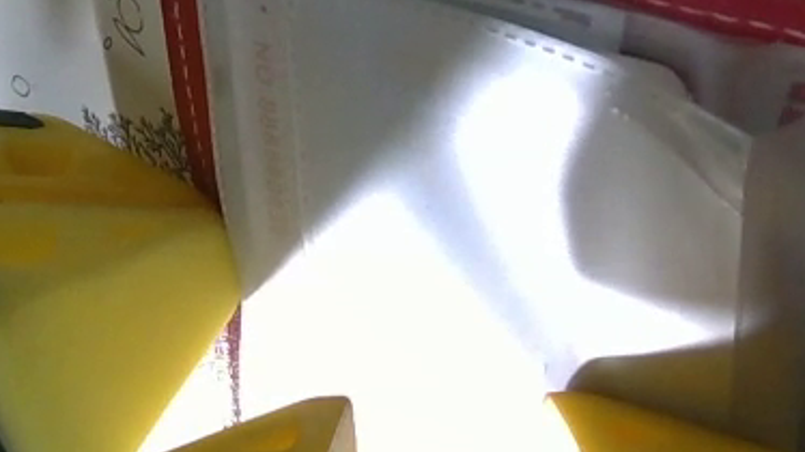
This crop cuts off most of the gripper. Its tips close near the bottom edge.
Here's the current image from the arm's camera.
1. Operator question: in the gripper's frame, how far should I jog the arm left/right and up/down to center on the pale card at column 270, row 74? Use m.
0.022 left and 0.033 up
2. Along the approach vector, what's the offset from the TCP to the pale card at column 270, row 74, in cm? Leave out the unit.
2.4
